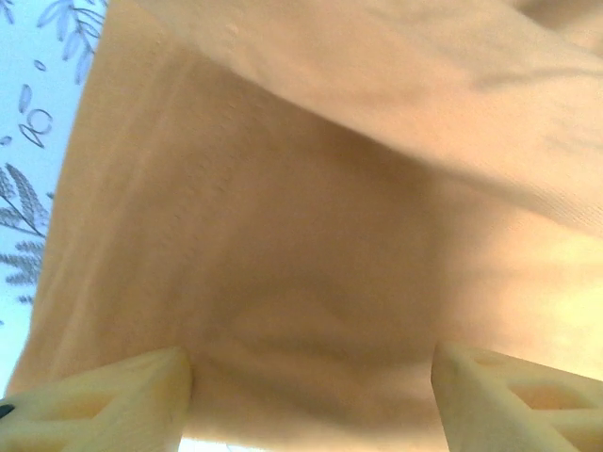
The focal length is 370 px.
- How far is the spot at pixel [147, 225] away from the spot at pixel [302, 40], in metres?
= 0.061
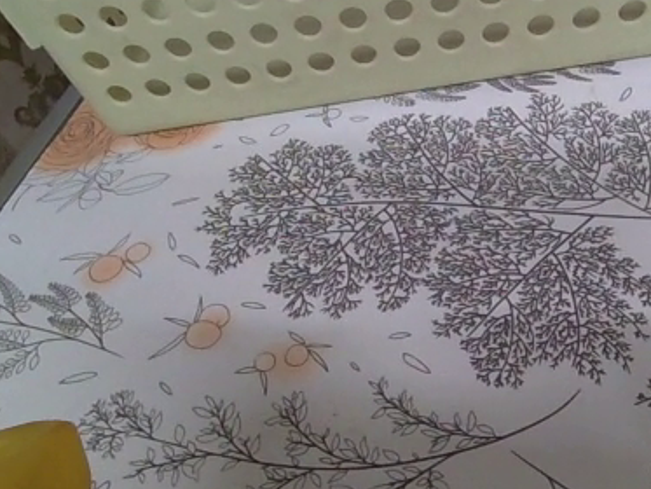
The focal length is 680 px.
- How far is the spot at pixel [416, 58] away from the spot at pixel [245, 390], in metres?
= 0.121
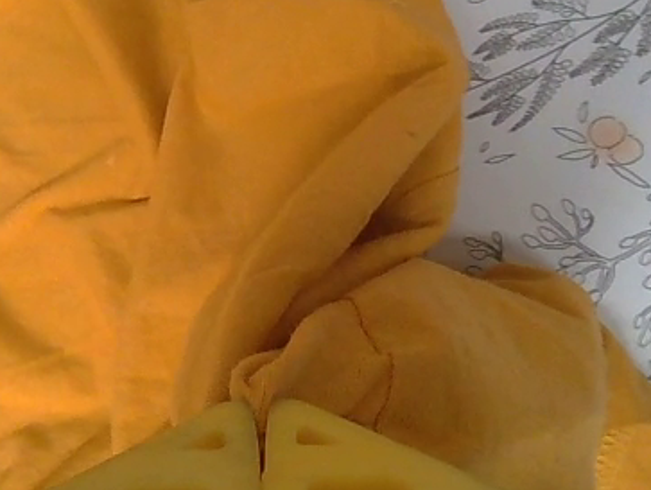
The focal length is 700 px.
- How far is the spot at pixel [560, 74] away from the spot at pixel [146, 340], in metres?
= 0.162
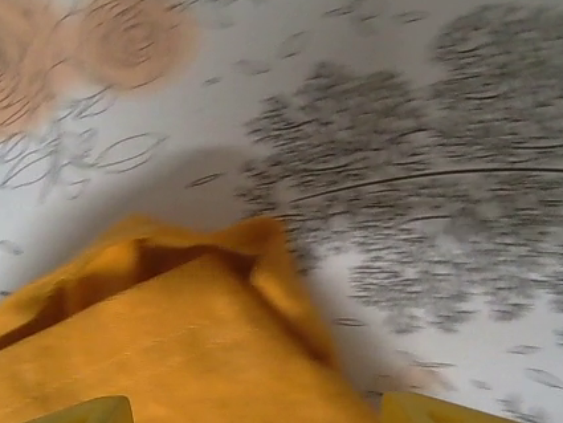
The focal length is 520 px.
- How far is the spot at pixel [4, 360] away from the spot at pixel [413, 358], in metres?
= 0.108
